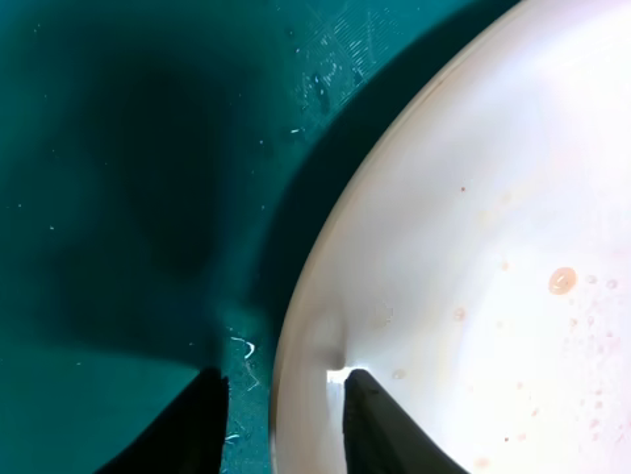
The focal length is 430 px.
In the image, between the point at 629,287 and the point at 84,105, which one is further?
the point at 629,287

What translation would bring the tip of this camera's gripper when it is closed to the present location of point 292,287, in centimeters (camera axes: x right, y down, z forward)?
(0.2, -2.2, 0.4)

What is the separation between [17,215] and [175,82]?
0.04 meters

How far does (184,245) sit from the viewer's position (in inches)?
3.58

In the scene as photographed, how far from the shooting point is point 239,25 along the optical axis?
80 mm

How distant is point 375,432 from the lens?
2.70 inches

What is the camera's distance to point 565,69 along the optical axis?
0.311ft

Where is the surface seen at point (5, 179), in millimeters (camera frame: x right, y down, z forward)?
(-62, -11, 80)

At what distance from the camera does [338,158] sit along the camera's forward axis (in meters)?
0.09

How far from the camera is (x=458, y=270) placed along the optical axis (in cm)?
10.4

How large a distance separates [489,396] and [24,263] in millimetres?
119

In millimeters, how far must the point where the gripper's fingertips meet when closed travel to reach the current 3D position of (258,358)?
11

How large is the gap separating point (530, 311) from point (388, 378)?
40mm

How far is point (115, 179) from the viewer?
84 mm

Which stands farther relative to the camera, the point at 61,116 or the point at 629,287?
the point at 629,287

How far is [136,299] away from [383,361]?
60mm

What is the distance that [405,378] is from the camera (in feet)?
0.36

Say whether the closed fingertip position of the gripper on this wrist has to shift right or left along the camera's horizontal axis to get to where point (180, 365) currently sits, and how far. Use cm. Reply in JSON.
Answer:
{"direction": "left", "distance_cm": 2.4}

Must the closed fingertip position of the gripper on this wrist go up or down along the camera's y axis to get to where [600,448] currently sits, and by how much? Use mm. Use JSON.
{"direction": "down", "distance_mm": 30}

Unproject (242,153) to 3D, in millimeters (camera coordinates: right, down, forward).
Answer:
(-15, -17, 88)

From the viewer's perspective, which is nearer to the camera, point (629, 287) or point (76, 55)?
point (76, 55)

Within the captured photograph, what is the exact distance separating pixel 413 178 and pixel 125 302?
0.07 metres

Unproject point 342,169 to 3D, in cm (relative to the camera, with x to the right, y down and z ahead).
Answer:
(0.6, -1.4, 9.2)

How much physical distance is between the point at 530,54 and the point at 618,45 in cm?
2.1

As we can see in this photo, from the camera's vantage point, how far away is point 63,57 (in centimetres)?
7.6
